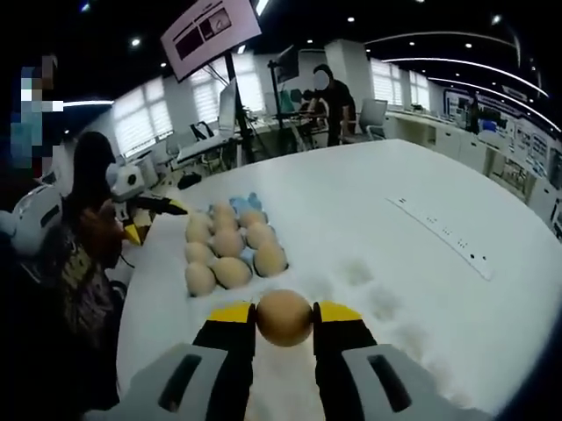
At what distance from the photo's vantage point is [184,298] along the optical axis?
0.743 ft

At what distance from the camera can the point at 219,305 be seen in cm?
18.6

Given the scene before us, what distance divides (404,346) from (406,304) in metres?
0.058

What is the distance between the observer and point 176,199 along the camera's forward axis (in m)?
0.543

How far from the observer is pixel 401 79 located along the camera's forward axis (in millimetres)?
3593

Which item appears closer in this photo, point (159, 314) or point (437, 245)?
point (159, 314)

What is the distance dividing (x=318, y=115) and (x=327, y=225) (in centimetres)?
237.5

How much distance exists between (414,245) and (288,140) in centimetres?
217.2

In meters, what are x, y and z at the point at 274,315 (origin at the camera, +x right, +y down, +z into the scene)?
(-0.005, 0.058, 0.097)

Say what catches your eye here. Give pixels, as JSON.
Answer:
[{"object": "blue egg tray", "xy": [250, 203]}]

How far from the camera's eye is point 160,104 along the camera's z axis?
285.6 centimetres

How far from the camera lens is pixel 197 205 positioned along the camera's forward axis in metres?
0.472

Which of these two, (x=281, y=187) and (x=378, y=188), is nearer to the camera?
(x=378, y=188)

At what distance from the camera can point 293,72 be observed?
1309mm

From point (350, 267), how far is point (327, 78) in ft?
7.398

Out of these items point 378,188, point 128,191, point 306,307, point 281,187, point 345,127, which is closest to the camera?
point 306,307

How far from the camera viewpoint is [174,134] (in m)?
3.159

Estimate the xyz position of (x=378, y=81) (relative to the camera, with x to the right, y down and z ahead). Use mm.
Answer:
(2526, -3634, 3492)
